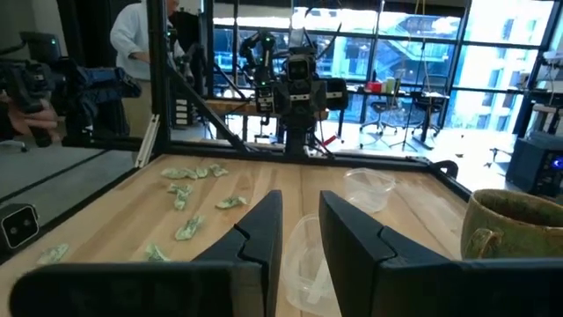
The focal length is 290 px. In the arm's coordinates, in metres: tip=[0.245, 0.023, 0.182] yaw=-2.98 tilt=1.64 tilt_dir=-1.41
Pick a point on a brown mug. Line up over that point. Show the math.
Brown mug: at (513, 221)
Going straight down, the gripper lands: below the image
Error right in the image ≈ 0.236 m
Error up in the image ≈ 0.168 m
Image right, in the arm's axes = (cos(yaw), sin(yaw)) = (cos(-2.98), sin(-2.98)) = (-0.987, -0.161)
Image up, in the arm's axes = (-sin(yaw), cos(yaw)) = (0.161, -0.987)
Move = error right · image right + error up · image up = 0.236 · (-0.987, -0.161) + 0.168 · (0.161, -0.987) = (-0.206, -0.204) m
Goal = tip + move = (0.245, 0.023) + (-0.206, -0.204) = (0.039, -0.181) m
Distance to move = √((-0.206)² + (-0.204)²) = 0.290 m
Lined up already (within 0.02 m)? 0.290 ≥ 0.02, so no
